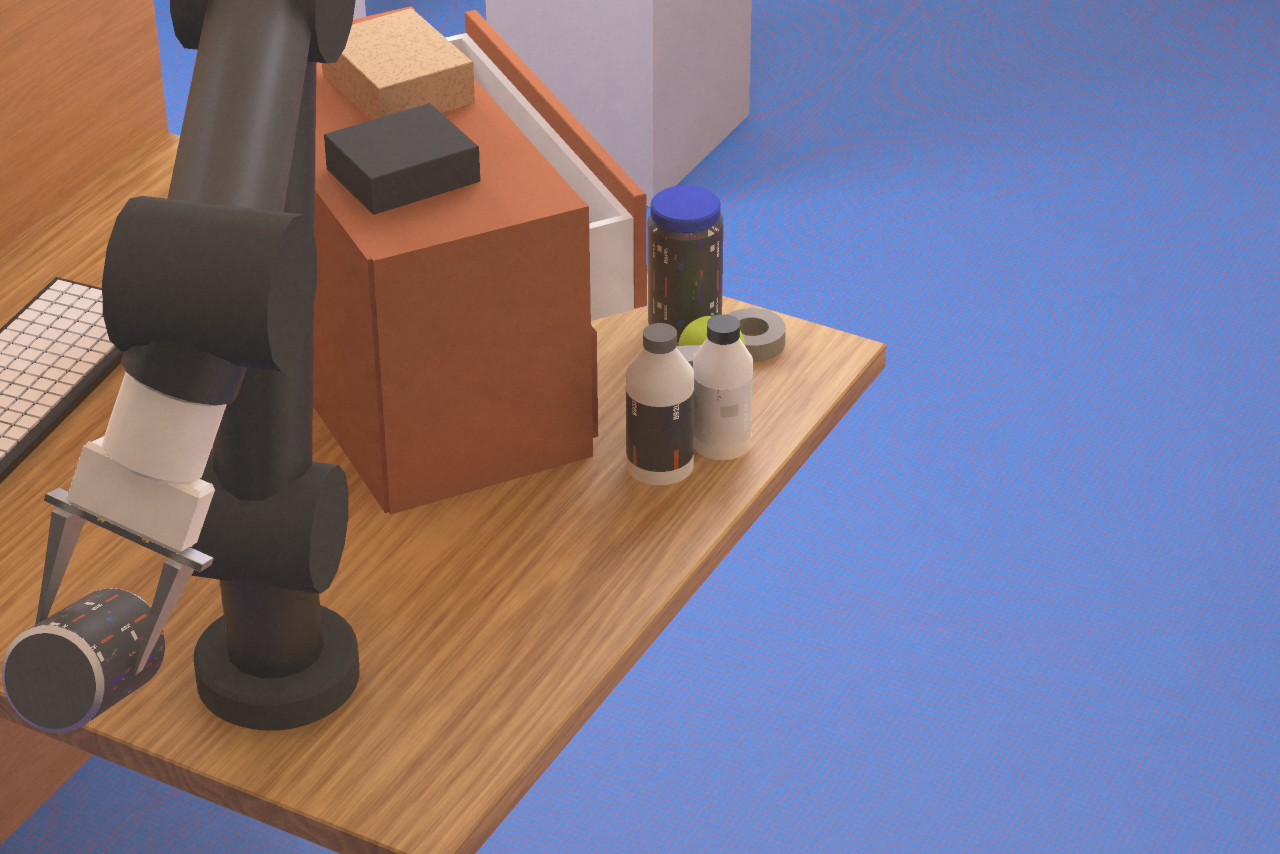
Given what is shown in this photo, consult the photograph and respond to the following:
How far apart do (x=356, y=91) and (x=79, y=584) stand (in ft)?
1.678

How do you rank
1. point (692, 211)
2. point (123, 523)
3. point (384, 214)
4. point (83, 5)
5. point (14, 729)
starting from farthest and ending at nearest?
point (14, 729)
point (83, 5)
point (692, 211)
point (384, 214)
point (123, 523)

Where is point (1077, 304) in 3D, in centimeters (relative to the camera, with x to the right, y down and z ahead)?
(62.1, -17.4, 419.4)

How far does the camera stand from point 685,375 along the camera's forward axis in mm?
2626

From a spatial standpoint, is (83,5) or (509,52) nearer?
(509,52)

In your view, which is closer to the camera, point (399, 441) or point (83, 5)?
point (399, 441)

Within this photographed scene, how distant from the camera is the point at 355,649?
2441mm

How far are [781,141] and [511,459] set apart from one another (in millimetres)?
1981

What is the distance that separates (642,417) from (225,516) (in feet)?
1.528

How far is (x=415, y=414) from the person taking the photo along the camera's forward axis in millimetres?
2593

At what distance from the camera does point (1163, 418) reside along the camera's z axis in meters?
3.969

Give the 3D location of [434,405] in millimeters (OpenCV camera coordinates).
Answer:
(-181, -19, 2597)

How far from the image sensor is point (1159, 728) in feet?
11.369

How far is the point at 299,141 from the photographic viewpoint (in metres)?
2.220

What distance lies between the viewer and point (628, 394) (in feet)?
8.661

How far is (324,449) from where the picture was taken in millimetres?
2722

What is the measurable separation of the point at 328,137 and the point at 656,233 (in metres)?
0.367
